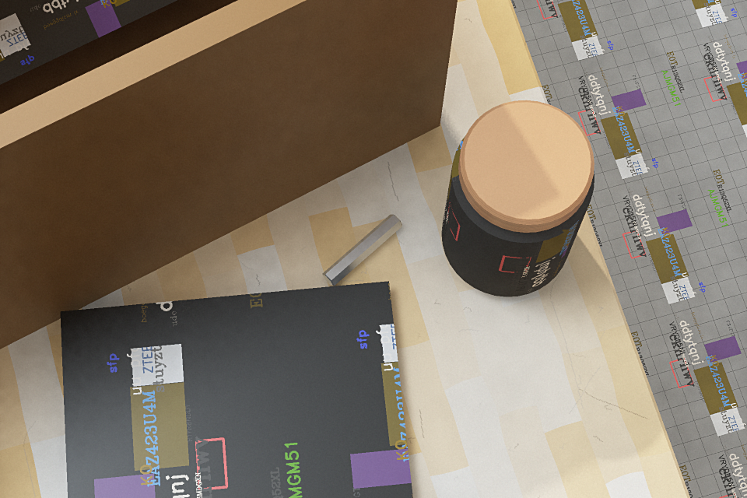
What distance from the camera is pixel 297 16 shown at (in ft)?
2.238

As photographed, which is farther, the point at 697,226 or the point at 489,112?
the point at 697,226

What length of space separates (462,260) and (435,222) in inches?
1.88

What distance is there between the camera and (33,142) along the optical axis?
2.159 ft

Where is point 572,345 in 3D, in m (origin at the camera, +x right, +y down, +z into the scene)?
(0.107, 0.052, 0.854)

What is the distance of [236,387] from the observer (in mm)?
830

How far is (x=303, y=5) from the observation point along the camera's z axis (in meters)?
0.675

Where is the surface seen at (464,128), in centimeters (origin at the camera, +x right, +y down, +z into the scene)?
(5.1, -6.7, 89.4)

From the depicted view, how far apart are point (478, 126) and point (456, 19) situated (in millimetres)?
162

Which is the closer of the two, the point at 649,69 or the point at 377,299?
the point at 377,299

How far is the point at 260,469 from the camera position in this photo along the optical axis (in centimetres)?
81.6

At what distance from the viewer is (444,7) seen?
0.753 meters

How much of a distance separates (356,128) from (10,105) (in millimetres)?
204

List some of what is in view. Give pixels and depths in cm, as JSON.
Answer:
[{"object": "jar", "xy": [517, 198], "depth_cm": 75.9}]

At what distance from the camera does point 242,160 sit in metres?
0.791

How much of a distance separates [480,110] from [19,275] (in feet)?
0.914

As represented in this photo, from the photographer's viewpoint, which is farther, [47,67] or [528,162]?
[47,67]

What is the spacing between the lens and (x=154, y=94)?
2.221 feet
